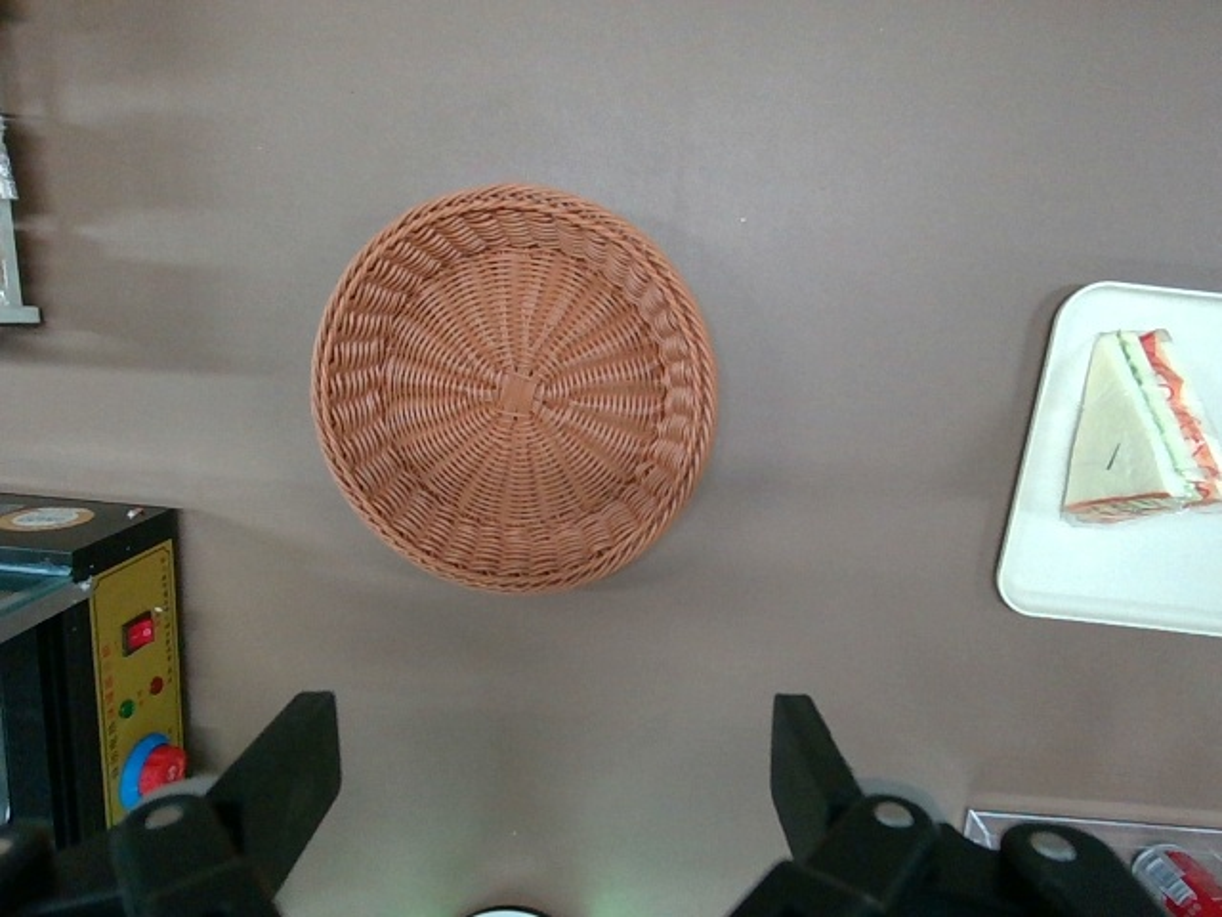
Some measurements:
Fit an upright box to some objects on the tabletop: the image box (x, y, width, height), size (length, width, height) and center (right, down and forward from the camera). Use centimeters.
round wicker basket: [311, 185, 405, 407]; [28.3, 28.2, 5.6]; [-7.0, -4.7, 55.8] cm

